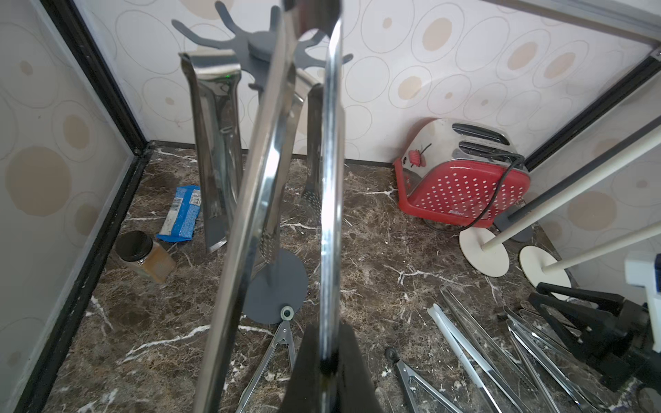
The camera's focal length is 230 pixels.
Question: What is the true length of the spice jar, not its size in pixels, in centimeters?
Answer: 9.9 centimeters

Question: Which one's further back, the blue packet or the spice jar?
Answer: the blue packet

